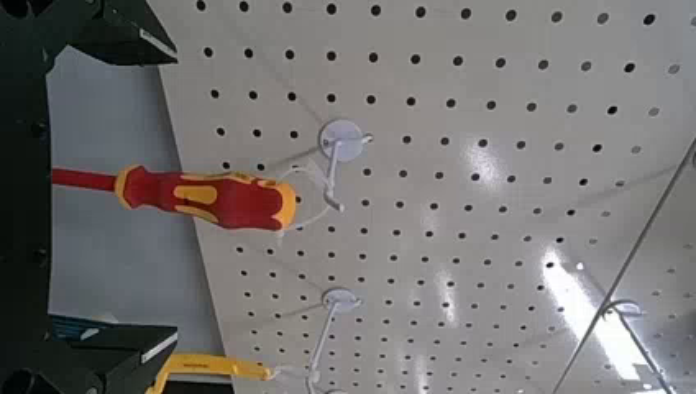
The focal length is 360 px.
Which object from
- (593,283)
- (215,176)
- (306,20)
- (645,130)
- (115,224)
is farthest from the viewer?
(115,224)

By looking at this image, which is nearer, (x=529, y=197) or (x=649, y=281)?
(x=529, y=197)

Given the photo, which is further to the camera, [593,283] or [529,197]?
[593,283]

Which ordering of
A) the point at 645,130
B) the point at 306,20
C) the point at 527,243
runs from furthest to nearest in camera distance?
the point at 527,243, the point at 645,130, the point at 306,20

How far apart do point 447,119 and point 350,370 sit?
316 millimetres

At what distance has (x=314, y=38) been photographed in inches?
9.47

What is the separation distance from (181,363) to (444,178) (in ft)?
0.881

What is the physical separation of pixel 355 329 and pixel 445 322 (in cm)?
9.6

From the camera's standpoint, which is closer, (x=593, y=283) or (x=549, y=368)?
(x=593, y=283)

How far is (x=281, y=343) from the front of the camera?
404 millimetres

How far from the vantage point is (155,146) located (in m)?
0.321

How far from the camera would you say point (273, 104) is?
10.42 inches

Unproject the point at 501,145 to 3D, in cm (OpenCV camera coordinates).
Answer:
(11.5, -4.3, 27.1)

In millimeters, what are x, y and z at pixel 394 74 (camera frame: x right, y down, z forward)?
(31, -89, 249)

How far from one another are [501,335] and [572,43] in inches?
11.43

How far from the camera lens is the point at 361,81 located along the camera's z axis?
253mm

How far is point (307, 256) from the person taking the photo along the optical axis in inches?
13.27

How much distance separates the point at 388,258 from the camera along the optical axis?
333mm

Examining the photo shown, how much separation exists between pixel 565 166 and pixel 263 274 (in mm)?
283

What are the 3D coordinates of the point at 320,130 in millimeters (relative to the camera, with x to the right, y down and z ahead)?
(-22, -54, 273)

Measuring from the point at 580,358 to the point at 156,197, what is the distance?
453mm

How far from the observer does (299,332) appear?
39.3 cm

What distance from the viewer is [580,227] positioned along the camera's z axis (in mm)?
306
